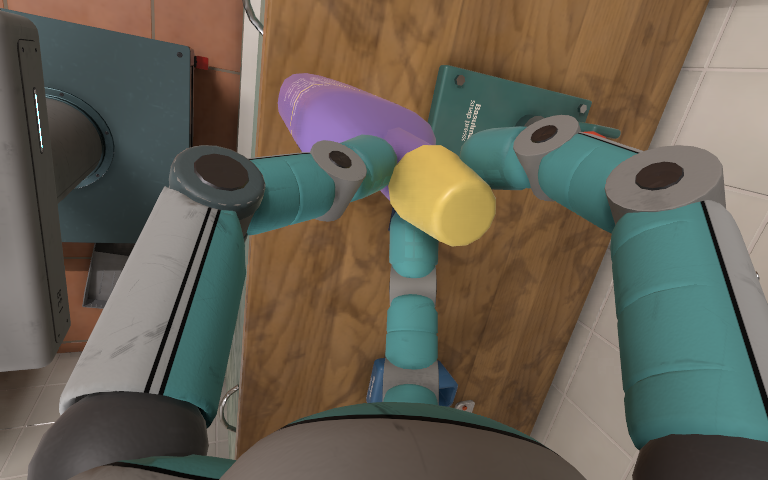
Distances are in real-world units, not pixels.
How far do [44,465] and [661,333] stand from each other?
9.3 cm

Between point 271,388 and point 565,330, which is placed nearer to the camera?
point 271,388

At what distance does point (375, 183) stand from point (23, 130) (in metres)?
0.36

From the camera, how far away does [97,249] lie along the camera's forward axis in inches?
46.60

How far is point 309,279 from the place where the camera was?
49.9 cm

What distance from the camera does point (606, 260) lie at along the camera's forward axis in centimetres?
70.7

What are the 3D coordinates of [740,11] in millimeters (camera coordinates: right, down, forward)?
(489, -314, 537)

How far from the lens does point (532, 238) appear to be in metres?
0.62

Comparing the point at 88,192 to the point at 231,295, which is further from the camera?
the point at 88,192

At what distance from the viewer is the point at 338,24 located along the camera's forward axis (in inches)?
15.63

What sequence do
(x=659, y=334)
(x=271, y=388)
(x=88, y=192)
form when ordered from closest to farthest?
(x=659, y=334) < (x=271, y=388) < (x=88, y=192)

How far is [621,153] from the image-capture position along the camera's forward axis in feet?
0.32

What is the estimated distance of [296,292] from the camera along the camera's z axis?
0.50 meters

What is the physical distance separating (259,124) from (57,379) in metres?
1.26

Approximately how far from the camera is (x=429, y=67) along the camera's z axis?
45.0cm

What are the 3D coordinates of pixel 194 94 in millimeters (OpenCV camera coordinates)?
(-546, -419, 1127)

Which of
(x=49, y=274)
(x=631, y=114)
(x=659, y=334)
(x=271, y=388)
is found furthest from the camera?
(x=631, y=114)

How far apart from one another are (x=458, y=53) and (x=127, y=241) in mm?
878

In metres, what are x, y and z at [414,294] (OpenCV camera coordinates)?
(0.013, 0.023, 0.165)

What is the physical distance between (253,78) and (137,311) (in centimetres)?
116.0

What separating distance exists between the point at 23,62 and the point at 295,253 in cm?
29.3

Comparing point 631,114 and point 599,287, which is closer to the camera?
point 631,114

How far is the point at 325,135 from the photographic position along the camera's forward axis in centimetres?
19.3
